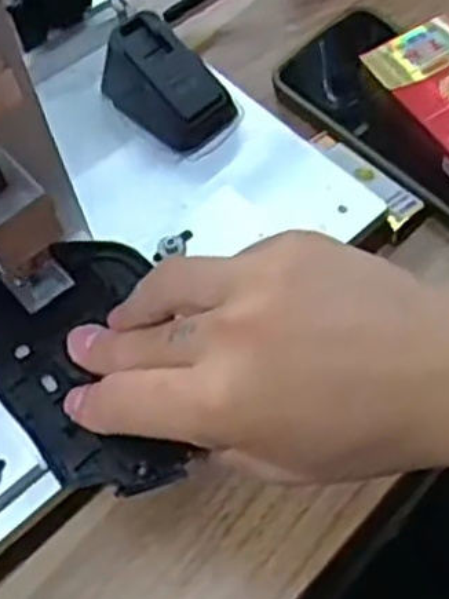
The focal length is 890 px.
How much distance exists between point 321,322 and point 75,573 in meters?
0.168

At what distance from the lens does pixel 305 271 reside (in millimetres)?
278

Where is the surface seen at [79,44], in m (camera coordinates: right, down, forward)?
(-0.077, -0.135, 0.468)

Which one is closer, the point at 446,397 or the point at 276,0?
the point at 446,397

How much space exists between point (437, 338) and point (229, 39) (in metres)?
0.307

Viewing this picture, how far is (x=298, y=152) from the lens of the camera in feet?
1.403

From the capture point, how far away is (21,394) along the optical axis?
0.338 m

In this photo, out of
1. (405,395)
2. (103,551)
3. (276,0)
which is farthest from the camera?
(276,0)

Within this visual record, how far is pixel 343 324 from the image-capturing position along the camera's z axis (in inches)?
10.68

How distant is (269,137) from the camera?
43.3 centimetres

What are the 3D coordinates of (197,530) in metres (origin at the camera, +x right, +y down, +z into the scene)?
(-0.010, 0.094, 0.372)

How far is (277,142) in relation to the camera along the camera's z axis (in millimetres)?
432

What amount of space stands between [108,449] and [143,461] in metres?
0.014

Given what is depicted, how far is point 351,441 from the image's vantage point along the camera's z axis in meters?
0.271

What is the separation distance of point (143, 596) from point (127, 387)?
12.1cm

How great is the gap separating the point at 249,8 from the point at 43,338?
27.6cm

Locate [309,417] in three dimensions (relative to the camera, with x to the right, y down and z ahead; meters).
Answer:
(0.026, 0.035, 0.268)

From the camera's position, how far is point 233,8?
52.8 cm

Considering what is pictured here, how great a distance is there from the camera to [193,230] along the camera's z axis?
1.337ft

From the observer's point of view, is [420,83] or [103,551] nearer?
[103,551]

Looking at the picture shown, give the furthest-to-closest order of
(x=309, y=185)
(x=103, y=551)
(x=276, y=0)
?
(x=276, y=0) > (x=309, y=185) > (x=103, y=551)

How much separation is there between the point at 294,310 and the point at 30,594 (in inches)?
6.97
